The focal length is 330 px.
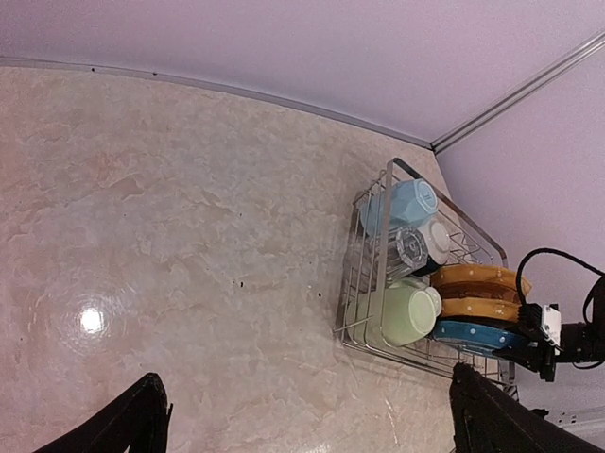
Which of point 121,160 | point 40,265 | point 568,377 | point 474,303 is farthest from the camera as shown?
point 568,377

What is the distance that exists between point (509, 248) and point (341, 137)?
0.533 metres

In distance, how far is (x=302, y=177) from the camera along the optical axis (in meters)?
0.540

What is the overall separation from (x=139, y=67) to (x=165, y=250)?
0.315 m

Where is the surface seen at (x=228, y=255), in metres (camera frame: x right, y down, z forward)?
(-0.095, 0.035, 0.414)

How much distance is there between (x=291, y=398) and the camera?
1.256 feet

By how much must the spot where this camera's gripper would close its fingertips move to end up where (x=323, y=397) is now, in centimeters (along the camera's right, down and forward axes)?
(2.6, 17.8, 31.4)

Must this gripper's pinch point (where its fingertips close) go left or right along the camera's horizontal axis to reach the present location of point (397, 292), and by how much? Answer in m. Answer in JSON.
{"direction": "right", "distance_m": 0.115}

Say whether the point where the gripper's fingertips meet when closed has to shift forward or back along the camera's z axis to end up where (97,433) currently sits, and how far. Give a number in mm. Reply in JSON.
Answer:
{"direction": "back", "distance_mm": 37}

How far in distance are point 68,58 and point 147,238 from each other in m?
0.330

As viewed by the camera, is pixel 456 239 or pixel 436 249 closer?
pixel 436 249

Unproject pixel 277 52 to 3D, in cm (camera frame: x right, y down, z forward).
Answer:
(-4.4, -29.4, 50.8)

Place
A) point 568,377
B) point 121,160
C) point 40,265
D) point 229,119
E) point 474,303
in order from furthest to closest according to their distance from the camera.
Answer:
point 568,377, point 229,119, point 474,303, point 121,160, point 40,265

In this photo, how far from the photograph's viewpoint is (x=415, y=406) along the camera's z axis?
1.618ft

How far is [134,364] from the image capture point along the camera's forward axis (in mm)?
299

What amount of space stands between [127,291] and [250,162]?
26.2 cm

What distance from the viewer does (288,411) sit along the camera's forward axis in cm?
37.3

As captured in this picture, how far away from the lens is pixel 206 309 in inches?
14.59

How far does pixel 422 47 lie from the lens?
549 mm

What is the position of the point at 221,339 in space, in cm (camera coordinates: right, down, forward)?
(-9.5, 13.0, 36.6)

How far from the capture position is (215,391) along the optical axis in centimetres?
33.6

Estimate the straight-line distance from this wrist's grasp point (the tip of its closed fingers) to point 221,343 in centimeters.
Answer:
29.8

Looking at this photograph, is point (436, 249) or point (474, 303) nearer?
point (474, 303)

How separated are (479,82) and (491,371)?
0.702 metres

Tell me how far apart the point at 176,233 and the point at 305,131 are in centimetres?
31.9

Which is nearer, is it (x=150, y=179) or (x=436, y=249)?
(x=150, y=179)

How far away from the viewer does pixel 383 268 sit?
402 millimetres
